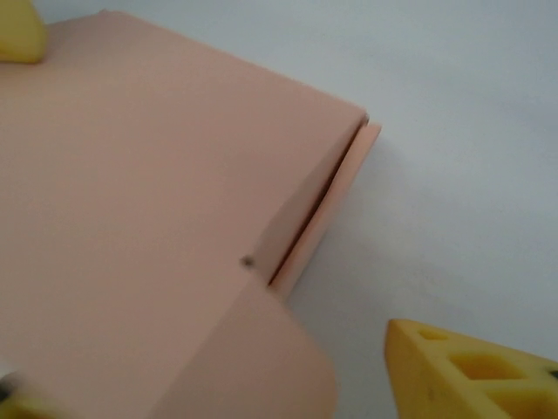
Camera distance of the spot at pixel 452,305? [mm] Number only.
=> 150
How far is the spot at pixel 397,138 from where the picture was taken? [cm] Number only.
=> 19.7
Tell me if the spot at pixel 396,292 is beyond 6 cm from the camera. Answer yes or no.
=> yes
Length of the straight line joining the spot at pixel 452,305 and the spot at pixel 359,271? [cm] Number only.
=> 4.3
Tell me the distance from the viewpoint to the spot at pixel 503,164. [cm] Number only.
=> 19.2
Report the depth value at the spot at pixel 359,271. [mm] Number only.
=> 156
